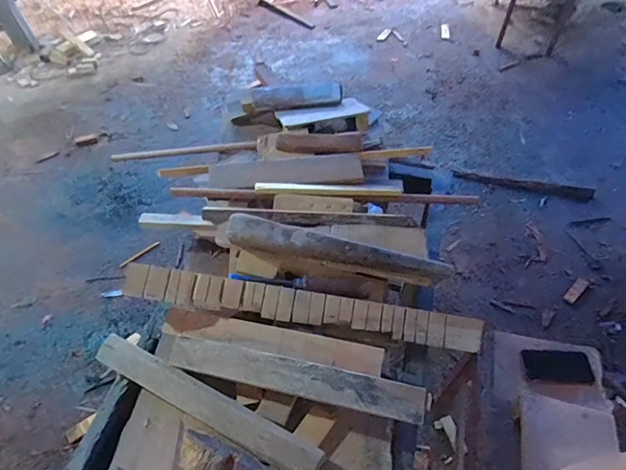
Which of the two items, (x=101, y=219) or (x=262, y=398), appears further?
(x=101, y=219)

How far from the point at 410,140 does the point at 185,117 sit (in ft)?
3.995

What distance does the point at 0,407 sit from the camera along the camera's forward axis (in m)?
1.317

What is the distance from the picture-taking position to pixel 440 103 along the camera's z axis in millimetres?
2411

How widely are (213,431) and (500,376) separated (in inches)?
24.30

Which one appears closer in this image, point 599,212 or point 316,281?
point 316,281

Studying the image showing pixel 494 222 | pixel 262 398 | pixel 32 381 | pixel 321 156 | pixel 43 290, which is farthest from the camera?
pixel 494 222

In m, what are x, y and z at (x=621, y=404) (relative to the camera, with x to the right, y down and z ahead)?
(0.673, 0.370, 0.904)

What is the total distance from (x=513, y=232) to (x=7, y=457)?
193.2 cm

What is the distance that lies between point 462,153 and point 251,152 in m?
1.371

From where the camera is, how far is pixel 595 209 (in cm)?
175.5

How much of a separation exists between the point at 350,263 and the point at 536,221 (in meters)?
1.329

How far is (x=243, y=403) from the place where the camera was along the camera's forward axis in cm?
66.6

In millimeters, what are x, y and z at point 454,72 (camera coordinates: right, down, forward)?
(895, -1027, 2614)

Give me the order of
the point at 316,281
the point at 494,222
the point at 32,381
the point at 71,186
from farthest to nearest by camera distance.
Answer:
the point at 71,186 → the point at 494,222 → the point at 32,381 → the point at 316,281

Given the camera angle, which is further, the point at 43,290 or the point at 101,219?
the point at 101,219

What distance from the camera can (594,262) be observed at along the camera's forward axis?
1564mm

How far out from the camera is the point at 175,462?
0.542 m

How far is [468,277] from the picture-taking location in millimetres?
1602

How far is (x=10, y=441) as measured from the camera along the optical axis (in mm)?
1238

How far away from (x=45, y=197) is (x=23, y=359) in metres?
0.824

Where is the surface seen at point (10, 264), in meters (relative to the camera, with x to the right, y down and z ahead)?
(-1.231, 0.119, 1.685)

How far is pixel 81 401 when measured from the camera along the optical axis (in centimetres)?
132.4
